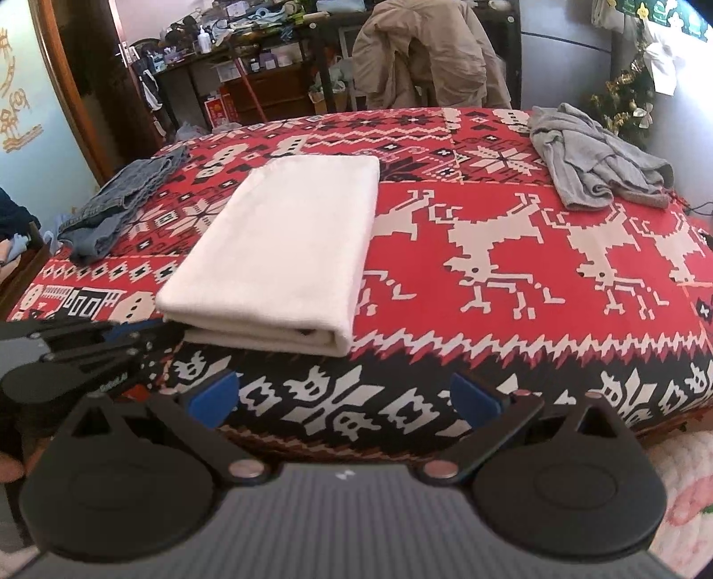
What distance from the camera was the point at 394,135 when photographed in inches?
17.74

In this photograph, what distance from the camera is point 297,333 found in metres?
0.20

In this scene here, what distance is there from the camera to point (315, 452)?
0.17m

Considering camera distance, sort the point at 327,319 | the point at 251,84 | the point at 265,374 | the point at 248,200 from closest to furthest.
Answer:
the point at 327,319 < the point at 265,374 < the point at 248,200 < the point at 251,84

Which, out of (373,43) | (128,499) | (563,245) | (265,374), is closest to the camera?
(128,499)

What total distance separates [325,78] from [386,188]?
4.672 ft

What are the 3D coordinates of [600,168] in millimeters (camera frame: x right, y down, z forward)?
(303, -146, 282)

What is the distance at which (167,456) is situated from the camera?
0.05 meters

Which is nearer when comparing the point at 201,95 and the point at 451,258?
the point at 451,258

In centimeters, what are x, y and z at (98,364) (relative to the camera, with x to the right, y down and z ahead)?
(-13.0, 3.8, 13.8)

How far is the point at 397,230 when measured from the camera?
287 millimetres

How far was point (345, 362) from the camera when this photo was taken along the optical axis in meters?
0.20

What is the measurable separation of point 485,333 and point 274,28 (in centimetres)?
185.1

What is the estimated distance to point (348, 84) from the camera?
1643mm

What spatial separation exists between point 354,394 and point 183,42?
2.36m

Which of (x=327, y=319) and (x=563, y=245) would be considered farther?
(x=563, y=245)

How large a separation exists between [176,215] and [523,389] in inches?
16.88

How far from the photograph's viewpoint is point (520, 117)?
45.8 centimetres

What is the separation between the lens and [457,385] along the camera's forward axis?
11.7 cm

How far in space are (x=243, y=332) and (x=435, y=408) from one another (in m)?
0.13

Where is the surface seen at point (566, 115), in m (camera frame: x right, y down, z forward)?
(0.316, -0.251, 0.339)

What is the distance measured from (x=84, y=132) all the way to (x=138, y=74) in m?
0.54

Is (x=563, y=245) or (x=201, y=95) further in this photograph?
(x=201, y=95)
